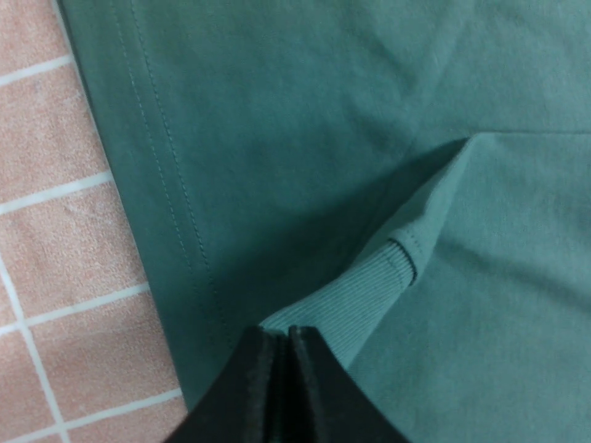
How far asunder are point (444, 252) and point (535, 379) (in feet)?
0.177

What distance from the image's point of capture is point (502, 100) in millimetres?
179

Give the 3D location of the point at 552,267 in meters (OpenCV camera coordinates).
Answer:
(0.084, 0.015, 0.186)

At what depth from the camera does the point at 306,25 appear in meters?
0.174

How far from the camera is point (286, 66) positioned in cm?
17.5

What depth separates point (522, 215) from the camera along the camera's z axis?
184mm

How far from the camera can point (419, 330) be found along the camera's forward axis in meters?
0.187

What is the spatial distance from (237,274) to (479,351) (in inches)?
3.33

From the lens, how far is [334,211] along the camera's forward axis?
182 millimetres

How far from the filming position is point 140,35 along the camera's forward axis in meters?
0.173

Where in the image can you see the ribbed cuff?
(346,295)

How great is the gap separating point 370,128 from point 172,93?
0.064m

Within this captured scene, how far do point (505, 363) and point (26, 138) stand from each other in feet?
0.571

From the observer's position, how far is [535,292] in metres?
0.187

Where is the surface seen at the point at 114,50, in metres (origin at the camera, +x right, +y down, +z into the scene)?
(-0.056, -0.054, 0.172)
